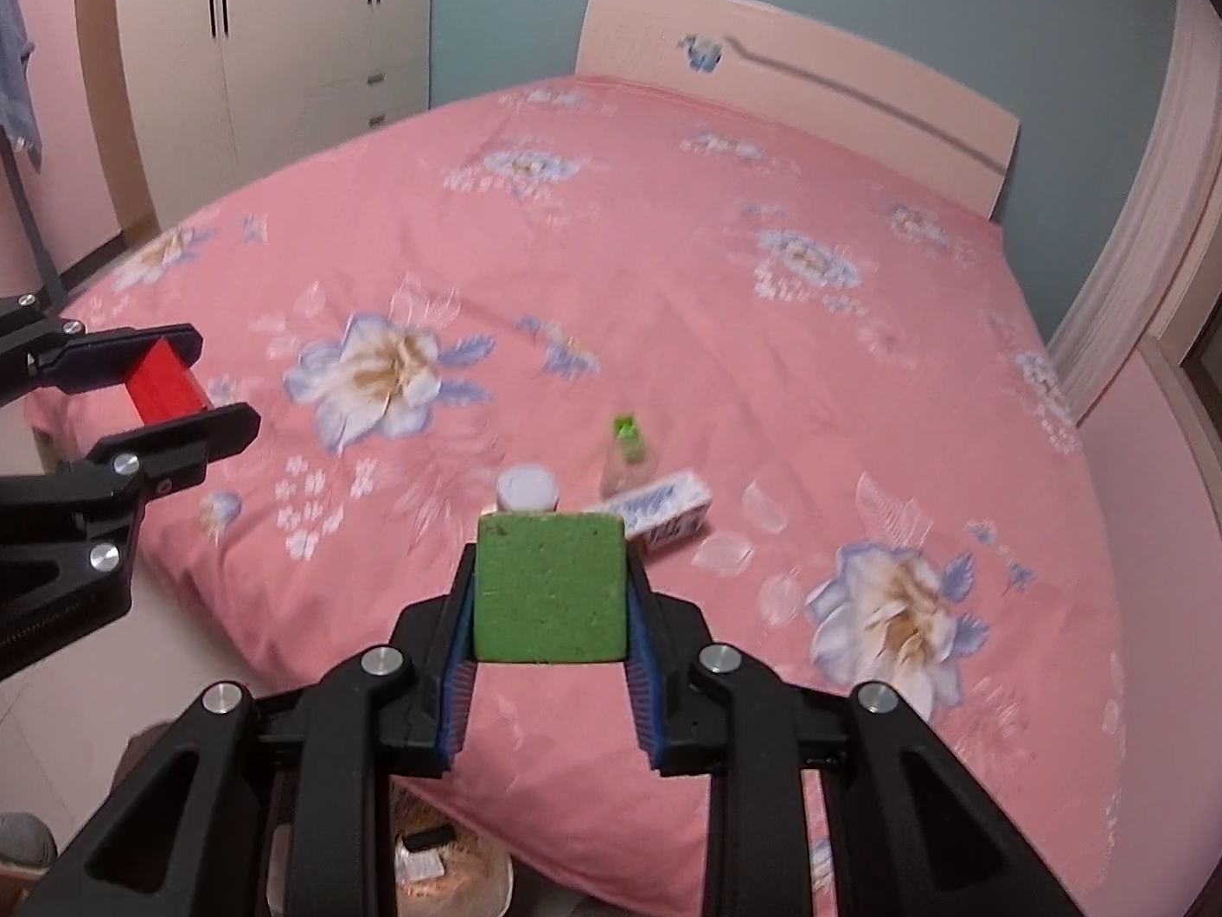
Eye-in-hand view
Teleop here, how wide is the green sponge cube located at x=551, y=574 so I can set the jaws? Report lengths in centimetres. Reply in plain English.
The width across the green sponge cube located at x=551, y=574 works out to 2.8 centimetres.
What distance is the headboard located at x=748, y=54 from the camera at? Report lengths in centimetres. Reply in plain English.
From where the picture was taken, the headboard located at x=748, y=54 is about 153.6 centimetres away.
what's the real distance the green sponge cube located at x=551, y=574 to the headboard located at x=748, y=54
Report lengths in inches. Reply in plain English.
Measured point to point, the green sponge cube located at x=551, y=574 and the headboard located at x=748, y=54 are 86.1 inches apart.
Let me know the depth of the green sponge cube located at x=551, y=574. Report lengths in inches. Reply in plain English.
From the viewpoint of this photo, the green sponge cube located at x=551, y=574 is 3.9 inches away.
